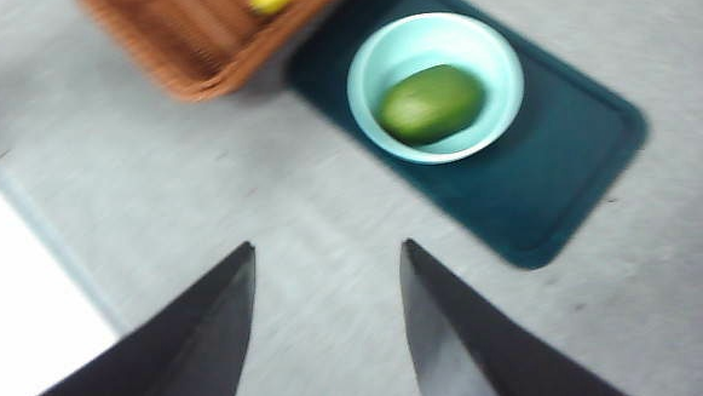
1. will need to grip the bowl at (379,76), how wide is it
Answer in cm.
roughly 13.1 centimetres
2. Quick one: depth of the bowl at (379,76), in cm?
roughly 44.2 centimetres
